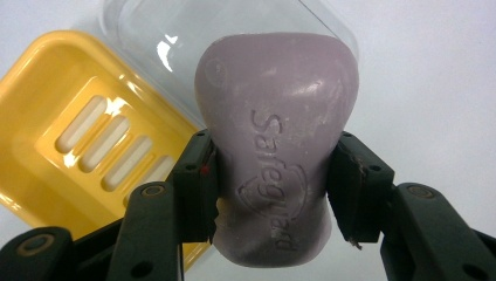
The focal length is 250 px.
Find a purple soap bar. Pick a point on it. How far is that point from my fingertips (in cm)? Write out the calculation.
Where the fingertips would meet: pixel (269, 157), depth ≈ 11.4 cm
Purple soap bar: pixel (276, 79), depth ≈ 7.0 cm
Ahead = object depth - fingertip depth = 7.0 - 11.4 = -4.4 cm
Right of the fingertips ≈ -0.2 cm
Down from the fingertips ≈ -2.4 cm
Total distance = sqrt(ahead^2 + right^2 + down^2) = sqrt((-4.4)^2 + (-0.2)^2 + (-2.4)^2) = 5.0 cm
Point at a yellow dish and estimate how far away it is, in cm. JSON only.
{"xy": [95, 137], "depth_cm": 15.0}
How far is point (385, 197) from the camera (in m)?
0.071
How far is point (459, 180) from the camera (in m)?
0.170
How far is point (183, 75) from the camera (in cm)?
15.6
